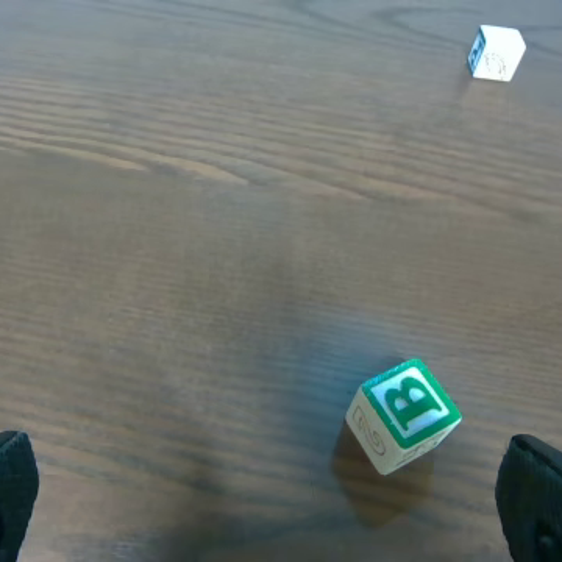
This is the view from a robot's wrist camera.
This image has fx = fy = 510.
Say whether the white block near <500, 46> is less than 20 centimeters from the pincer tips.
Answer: no
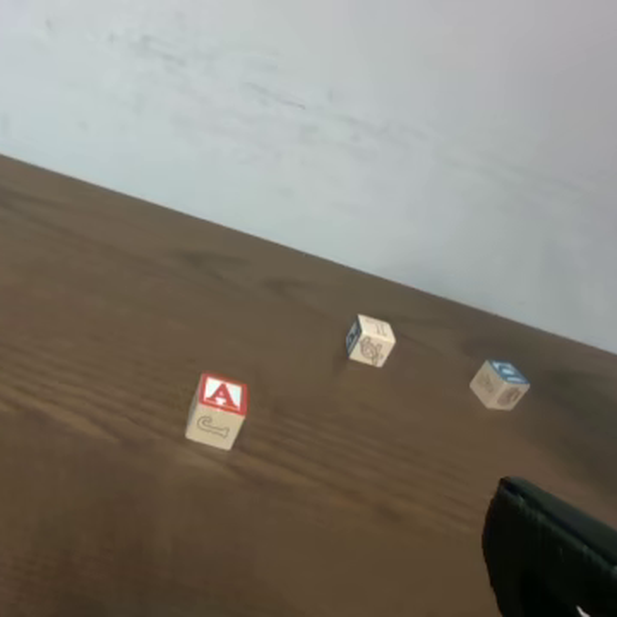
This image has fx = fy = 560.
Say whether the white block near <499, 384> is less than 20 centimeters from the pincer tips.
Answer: no
